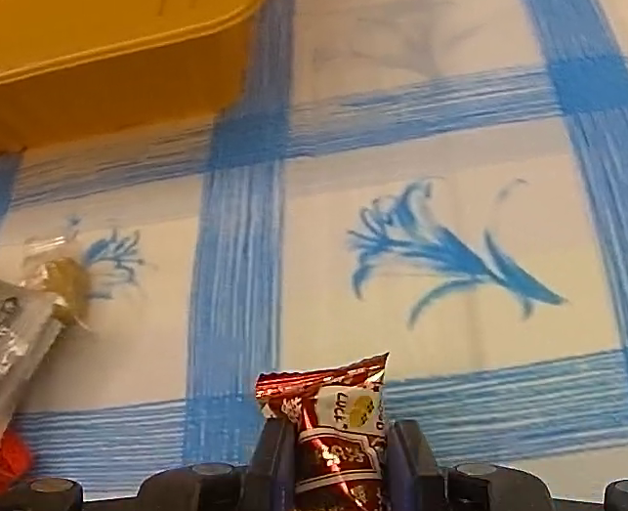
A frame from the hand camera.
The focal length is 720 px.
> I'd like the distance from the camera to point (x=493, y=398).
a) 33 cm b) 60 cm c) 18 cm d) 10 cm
c) 18 cm
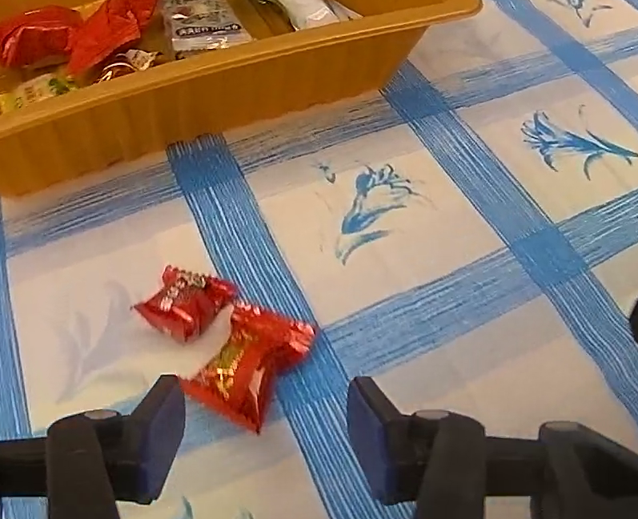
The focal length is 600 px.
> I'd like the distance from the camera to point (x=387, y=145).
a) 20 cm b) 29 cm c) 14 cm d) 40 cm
b) 29 cm
